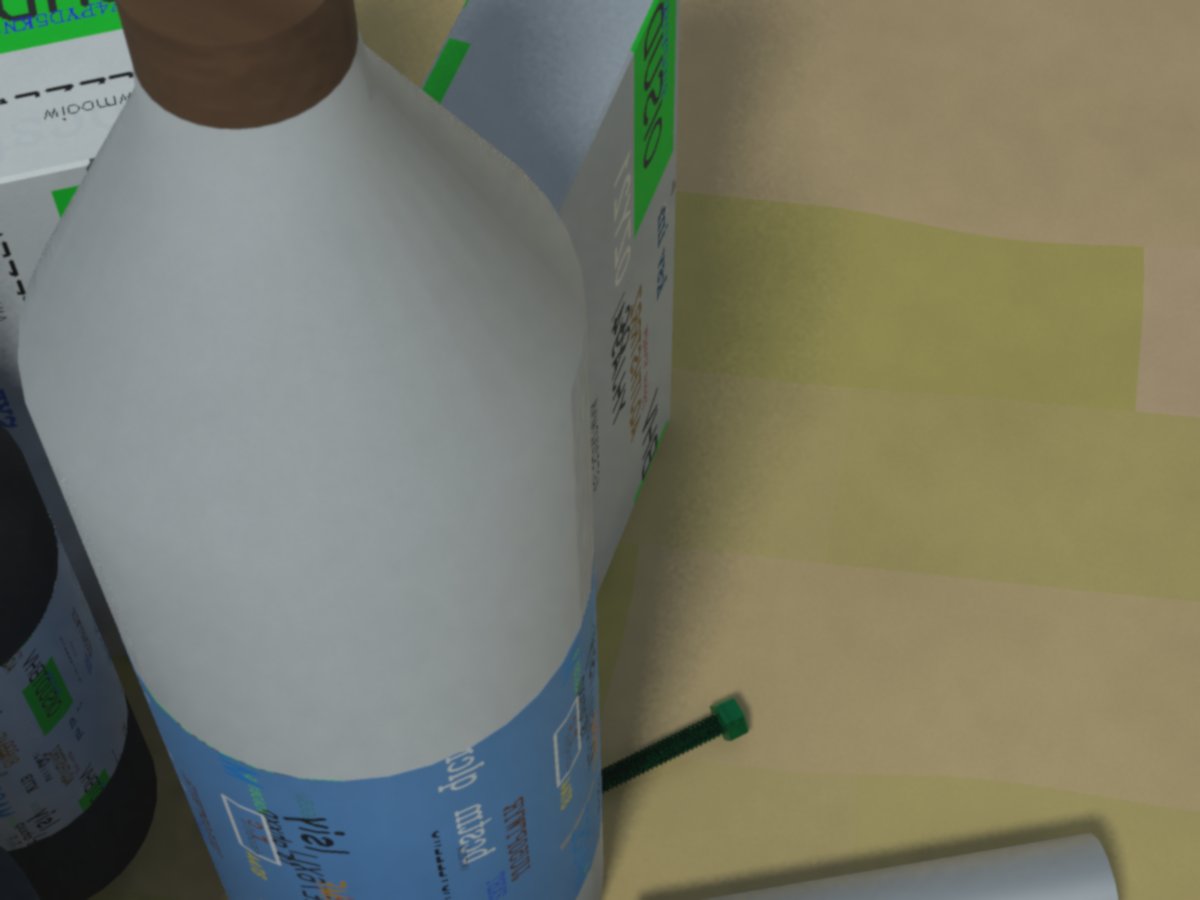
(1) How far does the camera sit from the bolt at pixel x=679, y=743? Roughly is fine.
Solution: 566 millimetres
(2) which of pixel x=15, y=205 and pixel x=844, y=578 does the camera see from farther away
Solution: Pixel x=844, y=578
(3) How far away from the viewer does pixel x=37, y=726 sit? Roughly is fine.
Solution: 484 millimetres
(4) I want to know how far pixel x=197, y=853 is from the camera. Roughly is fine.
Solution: 560 millimetres
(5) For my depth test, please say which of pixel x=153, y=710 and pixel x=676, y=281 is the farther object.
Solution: Pixel x=676, y=281
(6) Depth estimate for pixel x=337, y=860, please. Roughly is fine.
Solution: 433 millimetres
